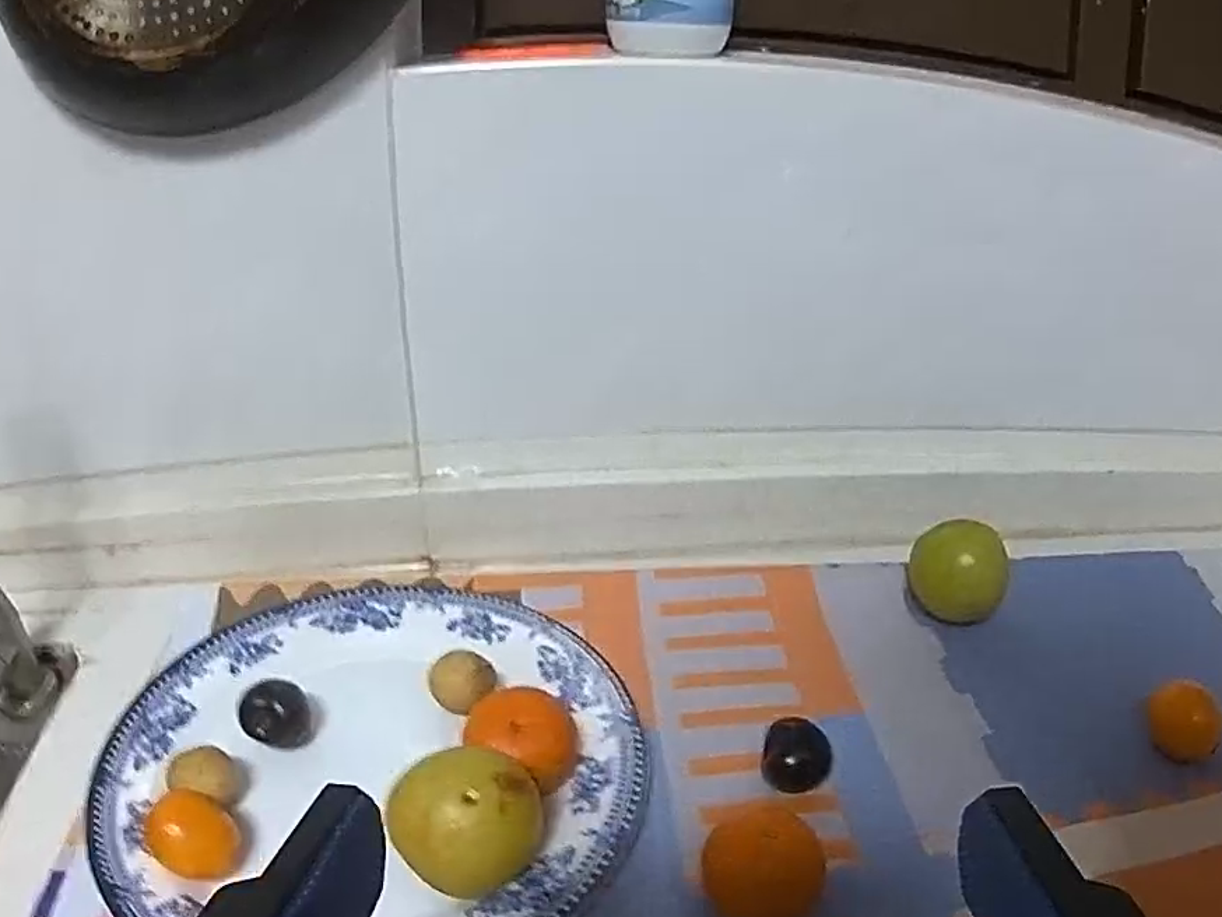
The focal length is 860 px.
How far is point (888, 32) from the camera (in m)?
0.39
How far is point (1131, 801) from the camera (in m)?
0.30
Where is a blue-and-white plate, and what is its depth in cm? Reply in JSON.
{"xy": [358, 650], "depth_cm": 36.5}
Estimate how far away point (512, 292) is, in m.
0.38
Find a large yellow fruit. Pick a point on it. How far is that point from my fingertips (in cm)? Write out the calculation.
Where the fingertips would meet: at (669, 792), depth: about 13.1 cm
Large yellow fruit: at (467, 807), depth: about 24.2 cm
Ahead = object depth - fingertip depth = 24.2 - 13.1 = 11.1 cm
Right of the fingertips: about -6.0 cm
Down from the fingertips: about 3.6 cm
Distance = sqrt(ahead^2 + right^2 + down^2) = sqrt(11.1^2 + (-6.0)^2 + 3.6^2) = 13.1 cm
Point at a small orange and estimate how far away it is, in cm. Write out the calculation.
Pixel: (762, 864)
Edge pixels: (709, 898), (819, 843)
Size in the image = sqrt((819 - 709)^2 + (898 - 843)^2) = 123 px
True size: about 3.8 cm
Distance from the camera = focal length * true size / size in the image = 860 * 3.8 / 123 = 26.6 cm
